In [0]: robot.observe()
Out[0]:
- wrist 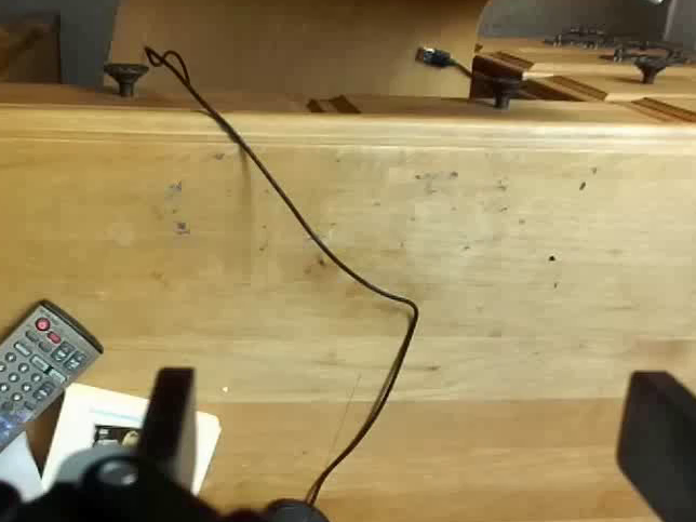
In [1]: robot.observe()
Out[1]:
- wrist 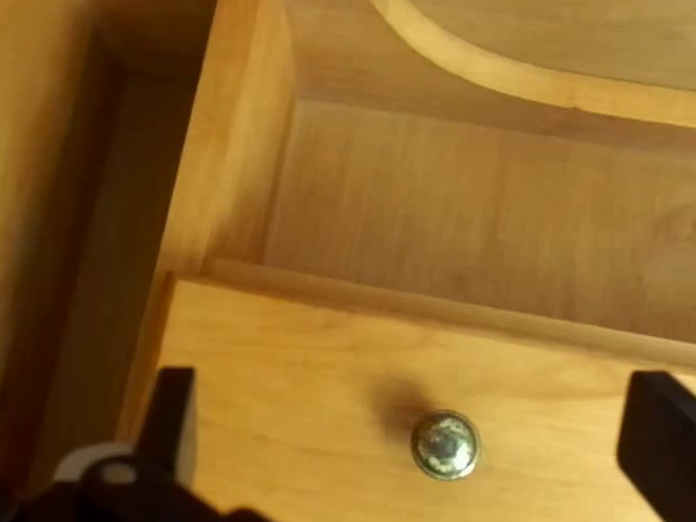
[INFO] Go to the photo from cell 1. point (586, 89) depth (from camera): 40.0 cm
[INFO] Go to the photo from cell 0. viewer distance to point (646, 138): 52.2 cm
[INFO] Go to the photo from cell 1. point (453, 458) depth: 24.1 cm
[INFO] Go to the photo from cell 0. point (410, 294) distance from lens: 52.2 cm
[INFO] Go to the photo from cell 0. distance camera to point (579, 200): 52.4 cm
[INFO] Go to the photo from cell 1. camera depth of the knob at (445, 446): 24.1 cm
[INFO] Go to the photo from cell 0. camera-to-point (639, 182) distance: 53.0 cm
